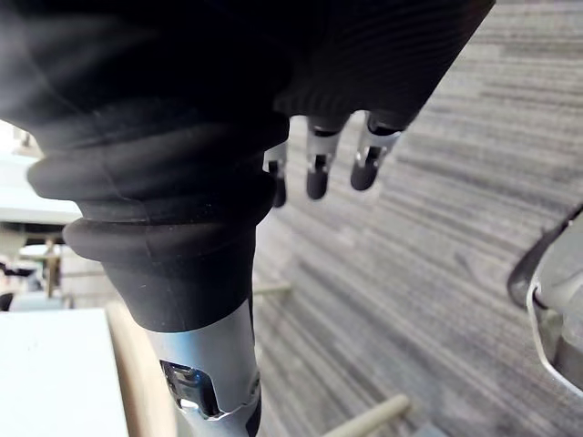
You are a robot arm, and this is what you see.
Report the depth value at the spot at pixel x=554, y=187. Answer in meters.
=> approx. 0.369 meters
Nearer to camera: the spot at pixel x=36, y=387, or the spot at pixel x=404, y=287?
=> the spot at pixel x=36, y=387
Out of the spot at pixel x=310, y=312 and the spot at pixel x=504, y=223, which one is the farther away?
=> the spot at pixel x=310, y=312
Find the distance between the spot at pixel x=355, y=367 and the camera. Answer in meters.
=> approx. 0.583 meters
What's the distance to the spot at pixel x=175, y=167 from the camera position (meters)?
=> approx. 0.044 meters
